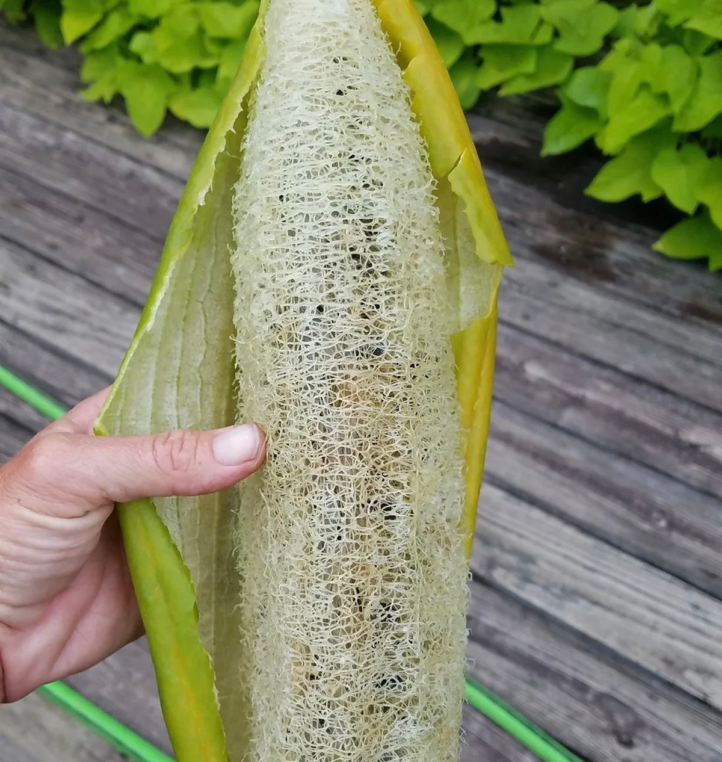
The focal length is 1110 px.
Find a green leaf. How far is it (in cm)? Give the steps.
Pixel: (632, 169)
Endpoints: (600, 200), (670, 132)
Size in the image = √((670 - 600)² + (200 - 132)²) = 98 px
Actual size ≈ 6.5 cm
Distance = focal length · actual size / size in the image = 1110 · 6.5 / 98 = 73.6 cm
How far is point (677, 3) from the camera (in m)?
0.662
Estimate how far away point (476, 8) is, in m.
0.770
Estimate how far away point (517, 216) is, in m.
0.823
